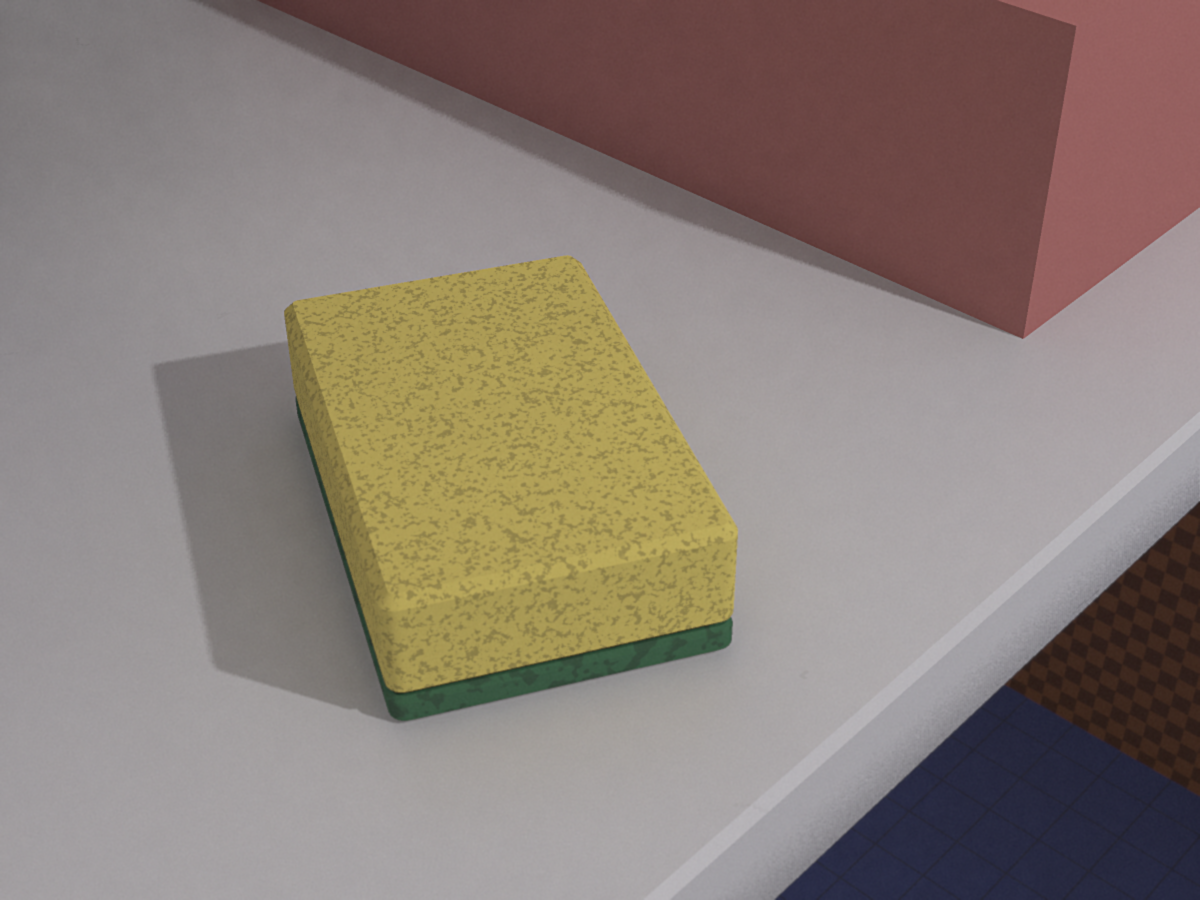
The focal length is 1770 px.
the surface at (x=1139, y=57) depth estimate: 15.0 inches
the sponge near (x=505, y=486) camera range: 12.2 inches
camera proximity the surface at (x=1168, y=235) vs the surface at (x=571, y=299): The surface at (x=571, y=299)
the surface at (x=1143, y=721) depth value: 47.9 inches
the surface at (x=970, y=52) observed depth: 14.7 inches
